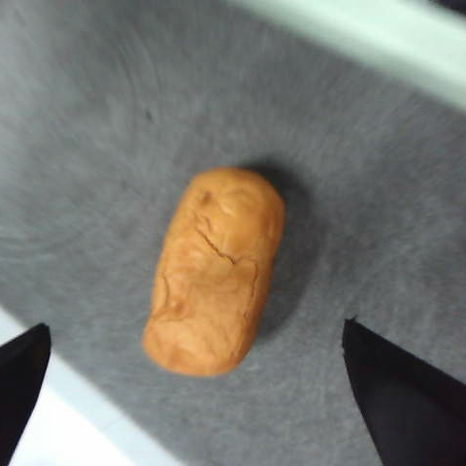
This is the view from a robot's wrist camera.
Counting only the direction the gripper points, the potato @ (215, 271) is ahead of the jaw tips by 5.0 cm.
